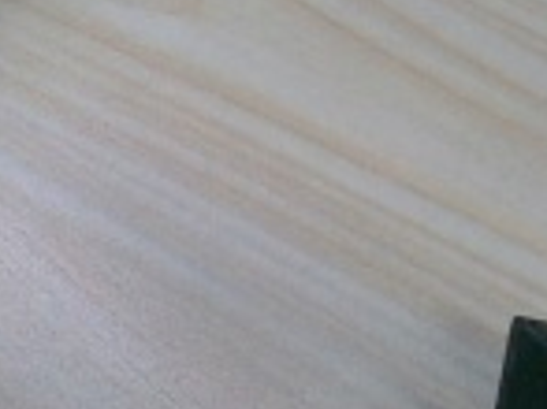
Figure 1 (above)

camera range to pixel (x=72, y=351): 0.11 metres
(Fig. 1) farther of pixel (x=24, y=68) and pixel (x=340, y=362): pixel (x=24, y=68)
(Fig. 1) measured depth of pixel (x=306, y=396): 0.11 metres
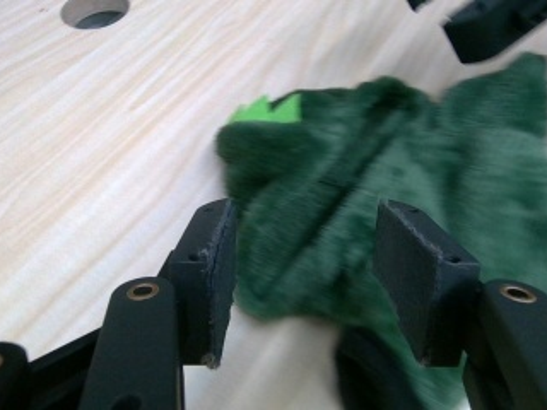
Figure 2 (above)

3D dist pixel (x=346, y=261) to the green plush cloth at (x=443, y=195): 0.05 metres
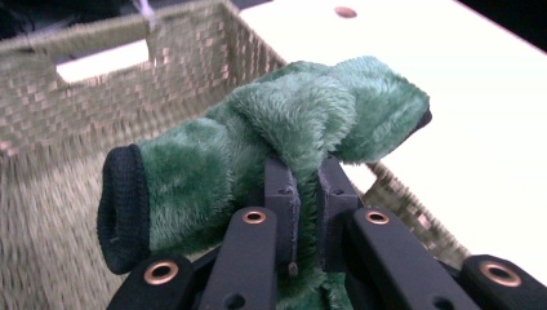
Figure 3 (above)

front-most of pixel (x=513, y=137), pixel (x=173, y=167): pixel (x=173, y=167)
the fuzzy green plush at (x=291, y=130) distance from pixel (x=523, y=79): 0.56 metres
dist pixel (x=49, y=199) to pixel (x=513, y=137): 0.57 metres
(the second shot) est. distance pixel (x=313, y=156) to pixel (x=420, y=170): 0.05 metres
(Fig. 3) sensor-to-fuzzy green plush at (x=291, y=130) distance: 0.09 metres
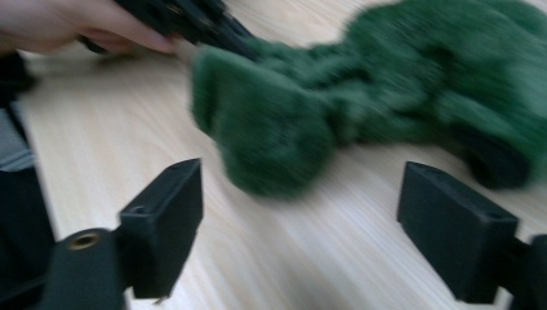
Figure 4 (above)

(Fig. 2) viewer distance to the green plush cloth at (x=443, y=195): 0.15 metres
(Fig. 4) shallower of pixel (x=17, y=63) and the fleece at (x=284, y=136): the fleece at (x=284, y=136)
